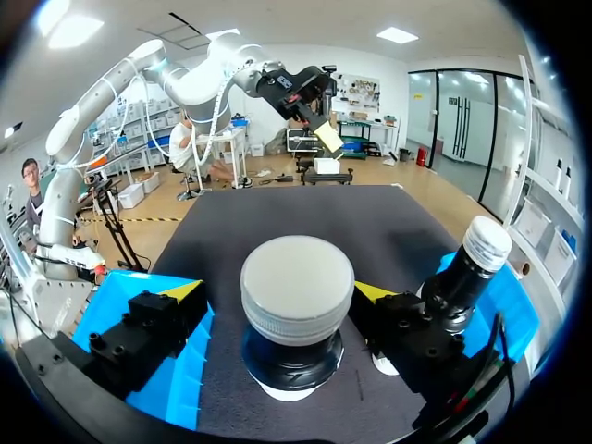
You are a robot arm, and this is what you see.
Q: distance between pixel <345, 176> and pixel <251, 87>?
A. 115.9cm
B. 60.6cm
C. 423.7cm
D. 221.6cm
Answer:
D
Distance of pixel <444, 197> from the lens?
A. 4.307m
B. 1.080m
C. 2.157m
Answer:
C
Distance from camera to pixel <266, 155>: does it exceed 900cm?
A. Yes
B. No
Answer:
B
